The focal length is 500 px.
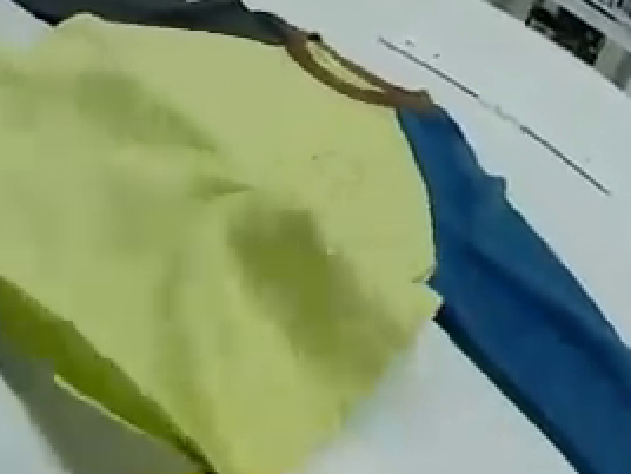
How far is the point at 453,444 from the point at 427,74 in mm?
384

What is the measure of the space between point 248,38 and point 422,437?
34.4cm

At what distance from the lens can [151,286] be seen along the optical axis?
0.542ft

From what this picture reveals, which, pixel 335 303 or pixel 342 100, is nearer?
pixel 335 303

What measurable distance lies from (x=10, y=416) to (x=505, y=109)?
1.627 feet

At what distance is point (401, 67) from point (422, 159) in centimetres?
17.8

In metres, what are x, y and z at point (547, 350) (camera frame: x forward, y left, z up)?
(0.248, -0.130, -0.060)

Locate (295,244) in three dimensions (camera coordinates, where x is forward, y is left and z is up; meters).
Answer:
(0.192, 0.008, -0.003)

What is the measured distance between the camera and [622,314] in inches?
11.85

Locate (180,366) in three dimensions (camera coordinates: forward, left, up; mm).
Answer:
(145, 41, -40)

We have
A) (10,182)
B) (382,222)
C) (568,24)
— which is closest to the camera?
(10,182)

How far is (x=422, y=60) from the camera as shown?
1.644ft

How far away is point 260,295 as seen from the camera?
177 mm

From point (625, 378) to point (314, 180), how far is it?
22.5 cm

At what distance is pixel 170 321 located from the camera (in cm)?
15.5

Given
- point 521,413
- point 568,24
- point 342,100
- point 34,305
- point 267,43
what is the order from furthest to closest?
1. point 568,24
2. point 267,43
3. point 342,100
4. point 521,413
5. point 34,305

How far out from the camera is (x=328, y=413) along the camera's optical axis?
16.1 centimetres

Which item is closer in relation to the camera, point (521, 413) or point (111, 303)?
point (111, 303)

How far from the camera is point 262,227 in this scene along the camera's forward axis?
193mm

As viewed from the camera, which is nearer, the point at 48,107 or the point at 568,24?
the point at 48,107

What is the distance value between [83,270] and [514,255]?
24.4 centimetres

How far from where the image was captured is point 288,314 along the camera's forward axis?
0.577ft

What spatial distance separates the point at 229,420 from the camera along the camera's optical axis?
140mm
